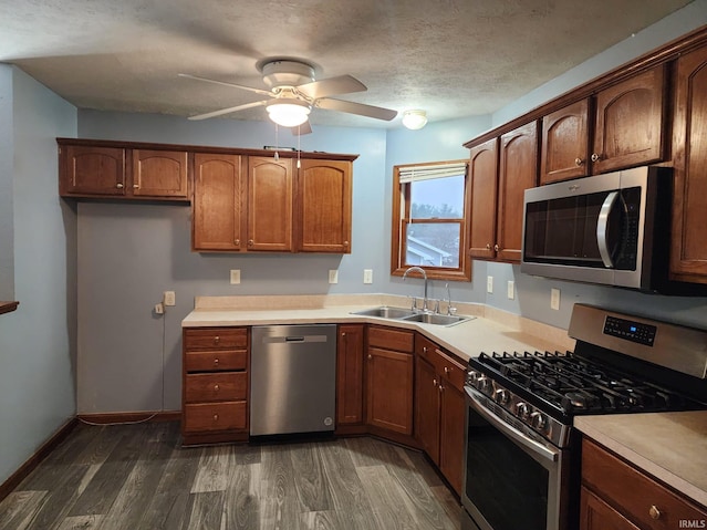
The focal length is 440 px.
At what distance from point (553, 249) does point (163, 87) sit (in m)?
2.63

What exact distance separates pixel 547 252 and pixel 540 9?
1081mm

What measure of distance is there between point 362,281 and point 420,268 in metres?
0.54

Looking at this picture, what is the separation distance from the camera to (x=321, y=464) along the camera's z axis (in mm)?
2982

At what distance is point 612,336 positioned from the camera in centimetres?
203

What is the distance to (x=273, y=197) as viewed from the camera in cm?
349

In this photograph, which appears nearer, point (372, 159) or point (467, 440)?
point (467, 440)

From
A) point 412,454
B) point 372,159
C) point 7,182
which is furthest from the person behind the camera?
point 372,159

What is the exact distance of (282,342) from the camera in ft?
10.5

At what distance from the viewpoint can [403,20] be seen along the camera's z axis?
202 cm

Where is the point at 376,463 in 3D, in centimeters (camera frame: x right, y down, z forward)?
(16, 134, 300)

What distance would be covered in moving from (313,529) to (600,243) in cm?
195

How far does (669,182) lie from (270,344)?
2502mm

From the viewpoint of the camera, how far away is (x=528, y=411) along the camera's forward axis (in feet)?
5.55

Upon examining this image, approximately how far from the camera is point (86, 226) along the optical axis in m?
3.54

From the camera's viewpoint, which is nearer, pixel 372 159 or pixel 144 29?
pixel 144 29

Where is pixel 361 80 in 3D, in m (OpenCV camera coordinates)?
(0.05, -1.15, 2.78)

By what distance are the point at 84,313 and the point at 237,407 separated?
59.9 inches

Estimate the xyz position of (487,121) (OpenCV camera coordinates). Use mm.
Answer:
(1041, -1118, 3462)

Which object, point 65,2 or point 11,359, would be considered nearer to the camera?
point 65,2

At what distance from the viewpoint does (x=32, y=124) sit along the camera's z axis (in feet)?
9.44

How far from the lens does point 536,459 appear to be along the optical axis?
1.63 meters

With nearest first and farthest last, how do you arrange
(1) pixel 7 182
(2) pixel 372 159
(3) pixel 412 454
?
(1) pixel 7 182
(3) pixel 412 454
(2) pixel 372 159
